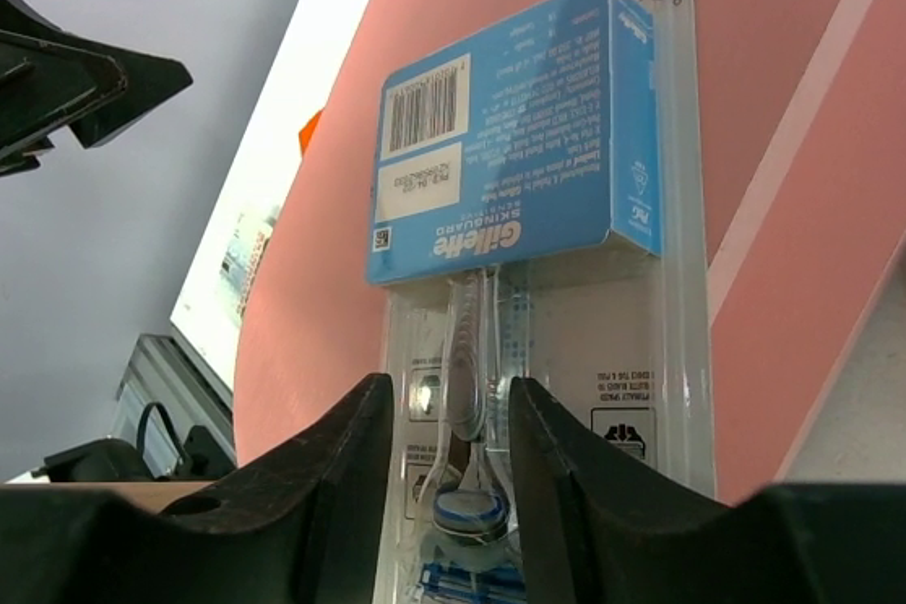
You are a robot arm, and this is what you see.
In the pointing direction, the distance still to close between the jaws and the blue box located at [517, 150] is 5.1 cm.
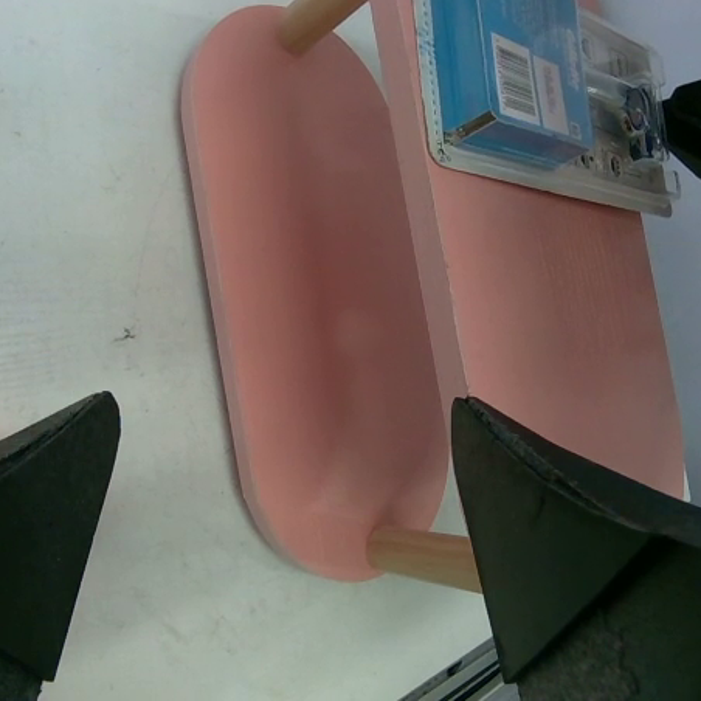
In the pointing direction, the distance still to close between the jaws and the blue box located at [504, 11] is 17.7 cm.
